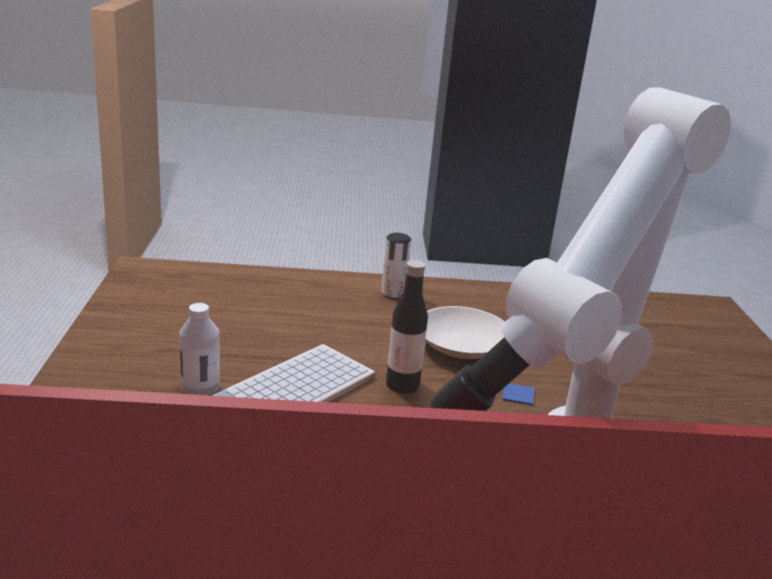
Are the camera and the bottle at x=199, y=353 more than 0.5 m apart?
Answer:
Yep.
What's the camera's distance to the tile at x=519, y=394? Answer in a sentence.
Answer:
The camera is 1.39 m from the tile at x=519, y=394.
Is the point at x=277, y=372 less than 2 m out from the lens?
Answer:
Yep.
How far into the scene is the can at x=395, y=264, counting from the camera? Answer in a sentence.
Answer:
It's roughly 1.67 m from the lens.
Looking from the camera, how much further away is the point at x=727, y=171 than the point at x=601, y=362? Tell me briefly.
Answer:
3.28 m behind.
What's the depth to the point at x=483, y=433? Tell me briefly.
Answer:
Estimated at 0.87 m.
Compute the depth of the point at x=562, y=289 in camera coordinates. Tell me briefly.
Answer:
0.93 m or so.
